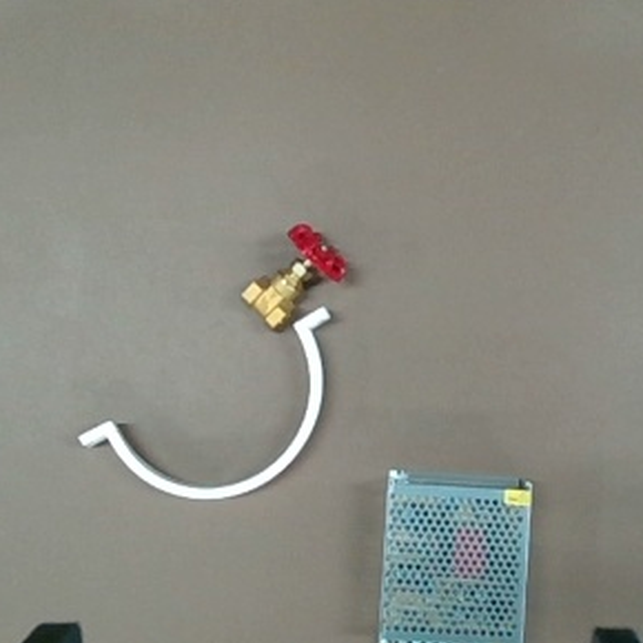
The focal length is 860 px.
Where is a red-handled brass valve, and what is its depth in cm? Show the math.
Position in the image: (273, 296)
Endpoints: (257, 314), (327, 244)
Size in pixels = √((327 - 257)² + (314 - 244)²) = 99 px
Actual size ≈ 7.2 cm
Distance = focal length · actual size / size in pixels = 860 · 7.2 / 99 = 62.5 cm
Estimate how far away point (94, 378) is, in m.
0.63
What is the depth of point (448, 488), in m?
0.60
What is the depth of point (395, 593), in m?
0.60
